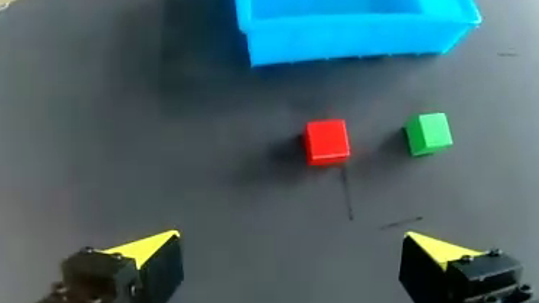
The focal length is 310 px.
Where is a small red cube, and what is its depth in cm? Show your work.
Location: (326, 137)
Edge pixels: (324, 120), (329, 165)
Apparent size = sqrt((329 - 324)^2 + (165 - 120)^2) = 45 px
Physical size: about 3.6 cm
Distance from the camera = focal length * physical size / apparent size = 310 * 3.6 / 45 = 24.8 cm
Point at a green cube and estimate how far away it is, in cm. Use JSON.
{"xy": [426, 129], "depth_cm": 24.5}
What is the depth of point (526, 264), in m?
0.237
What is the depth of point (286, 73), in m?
0.286
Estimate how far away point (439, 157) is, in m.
0.269
